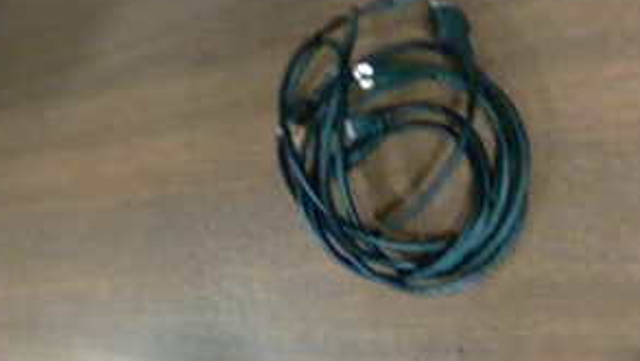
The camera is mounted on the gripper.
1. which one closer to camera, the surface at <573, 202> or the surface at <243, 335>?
The surface at <573, 202>.
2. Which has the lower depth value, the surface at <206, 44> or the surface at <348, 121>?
The surface at <348, 121>.
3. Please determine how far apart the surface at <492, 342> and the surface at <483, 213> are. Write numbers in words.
Seven centimetres.
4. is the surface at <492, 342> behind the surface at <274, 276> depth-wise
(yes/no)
No.
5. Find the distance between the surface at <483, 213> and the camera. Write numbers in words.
Forty centimetres.
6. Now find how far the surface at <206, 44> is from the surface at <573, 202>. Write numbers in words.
Thirty-one centimetres.
